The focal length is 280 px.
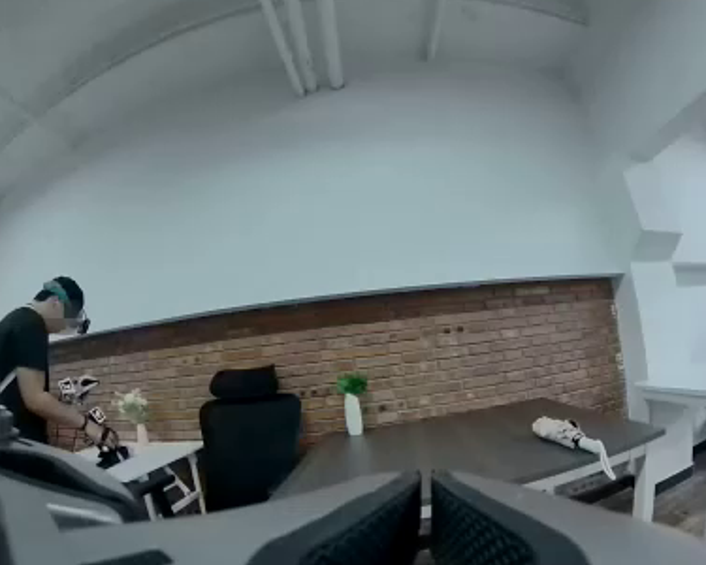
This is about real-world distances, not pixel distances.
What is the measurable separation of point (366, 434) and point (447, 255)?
3.218 feet

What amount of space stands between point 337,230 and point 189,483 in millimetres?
1569

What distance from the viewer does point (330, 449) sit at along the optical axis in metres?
1.073

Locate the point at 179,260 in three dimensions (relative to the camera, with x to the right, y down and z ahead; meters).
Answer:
(-0.997, -0.146, 1.614)

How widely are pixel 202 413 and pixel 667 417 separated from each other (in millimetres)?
2693

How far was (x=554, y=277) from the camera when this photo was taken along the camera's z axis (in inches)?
52.83

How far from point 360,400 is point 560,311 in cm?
127.6

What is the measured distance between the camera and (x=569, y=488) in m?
1.066

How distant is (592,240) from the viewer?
1.346 m

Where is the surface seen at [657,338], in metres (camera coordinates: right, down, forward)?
(1.797, 0.258, 1.069)

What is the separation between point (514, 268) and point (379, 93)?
141.4cm

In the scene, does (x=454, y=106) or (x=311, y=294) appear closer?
(x=311, y=294)

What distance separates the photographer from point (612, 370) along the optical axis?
1.239 metres

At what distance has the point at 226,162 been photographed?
69.00 inches

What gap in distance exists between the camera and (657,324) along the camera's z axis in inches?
42.90

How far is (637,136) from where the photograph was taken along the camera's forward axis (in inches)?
45.12

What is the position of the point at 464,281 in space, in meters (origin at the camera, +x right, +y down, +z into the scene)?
(0.556, -0.016, 1.370)

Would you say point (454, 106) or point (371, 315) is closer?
point (371, 315)

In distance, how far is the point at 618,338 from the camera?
128.5 cm

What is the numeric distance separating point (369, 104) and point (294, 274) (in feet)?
3.858
